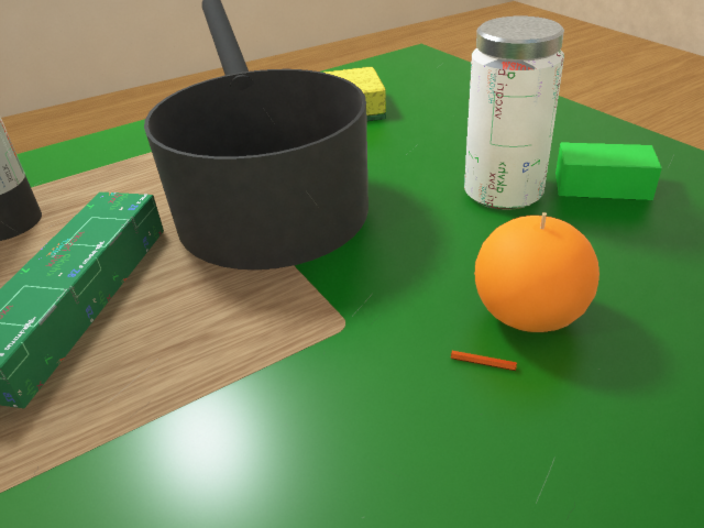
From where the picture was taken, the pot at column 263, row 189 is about 16.4 in away.
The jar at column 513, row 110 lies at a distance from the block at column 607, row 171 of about 4.3 in.
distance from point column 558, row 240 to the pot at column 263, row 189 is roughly 7.7 in
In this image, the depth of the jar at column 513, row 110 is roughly 17.7 in.
